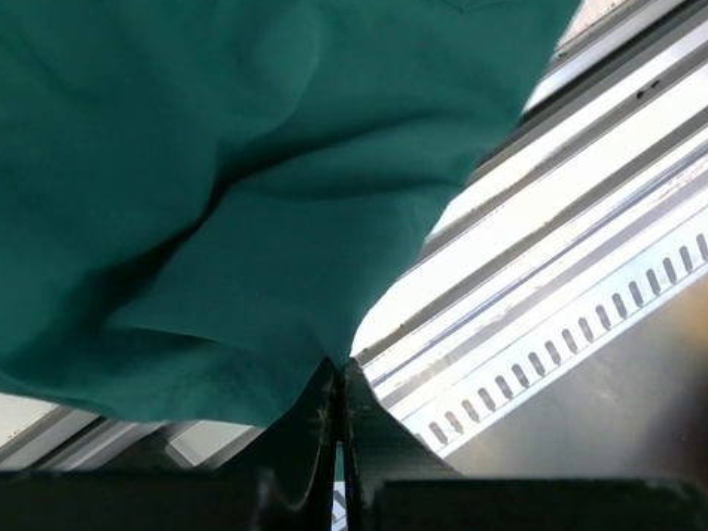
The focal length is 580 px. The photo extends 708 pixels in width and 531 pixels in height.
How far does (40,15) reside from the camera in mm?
193

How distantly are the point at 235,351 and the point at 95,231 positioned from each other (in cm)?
7.0

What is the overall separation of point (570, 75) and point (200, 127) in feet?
0.57

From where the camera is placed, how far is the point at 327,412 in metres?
0.10

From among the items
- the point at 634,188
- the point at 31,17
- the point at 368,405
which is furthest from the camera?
the point at 634,188

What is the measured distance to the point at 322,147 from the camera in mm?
227

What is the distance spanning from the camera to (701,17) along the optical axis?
283 millimetres

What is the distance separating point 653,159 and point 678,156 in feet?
0.05

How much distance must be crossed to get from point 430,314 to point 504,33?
0.14 meters

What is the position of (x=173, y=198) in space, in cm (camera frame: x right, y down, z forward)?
(-6.9, -2.6, 22.0)

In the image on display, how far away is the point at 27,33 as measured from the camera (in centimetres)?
19.5

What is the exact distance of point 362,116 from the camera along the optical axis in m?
0.23

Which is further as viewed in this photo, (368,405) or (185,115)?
(185,115)

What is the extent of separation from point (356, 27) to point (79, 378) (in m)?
0.17

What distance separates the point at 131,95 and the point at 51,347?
9.8 centimetres

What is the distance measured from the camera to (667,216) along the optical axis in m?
0.31

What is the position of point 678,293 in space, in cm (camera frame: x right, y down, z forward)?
(18.5, 1.6, 33.2)

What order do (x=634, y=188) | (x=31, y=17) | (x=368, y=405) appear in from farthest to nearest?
(x=634, y=188)
(x=31, y=17)
(x=368, y=405)

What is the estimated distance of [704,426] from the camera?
1.220 ft

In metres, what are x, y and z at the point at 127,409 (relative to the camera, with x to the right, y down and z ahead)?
(-0.091, 0.058, 0.228)

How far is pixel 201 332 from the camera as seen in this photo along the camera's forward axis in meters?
0.20

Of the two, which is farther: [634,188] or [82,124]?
[634,188]

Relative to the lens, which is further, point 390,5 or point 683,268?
point 683,268
